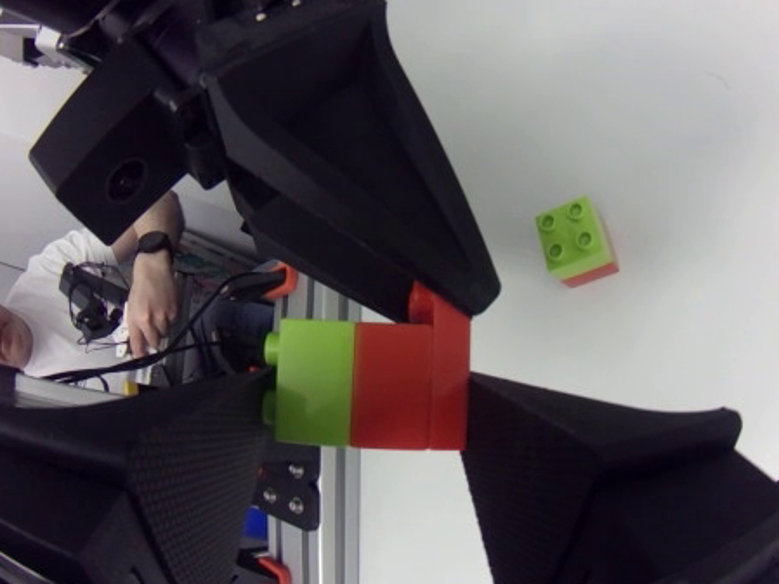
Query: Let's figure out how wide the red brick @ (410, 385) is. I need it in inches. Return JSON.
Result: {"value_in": 0.8}
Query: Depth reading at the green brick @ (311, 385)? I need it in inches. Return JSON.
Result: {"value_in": 4.2}
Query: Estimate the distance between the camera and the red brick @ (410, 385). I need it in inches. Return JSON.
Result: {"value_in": 4.2}
